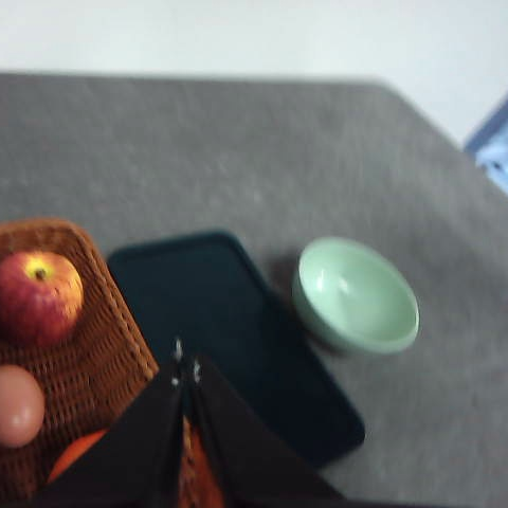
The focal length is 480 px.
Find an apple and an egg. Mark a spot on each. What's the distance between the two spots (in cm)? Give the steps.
Apple: at (37, 290), depth ≈ 35.6 cm
Egg: at (10, 399), depth ≈ 33.0 cm
Gap in the image plane ≈ 7.3 cm
Depth gap = 35.6 - 33.0 = 2.6 cm
Straight-line distance = √(gap in the image plane² + depth gap²) = √(7.3² + 2.6²) = 7.7 cm
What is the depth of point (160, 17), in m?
0.70
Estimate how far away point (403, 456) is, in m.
0.46
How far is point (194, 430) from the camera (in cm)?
11.1
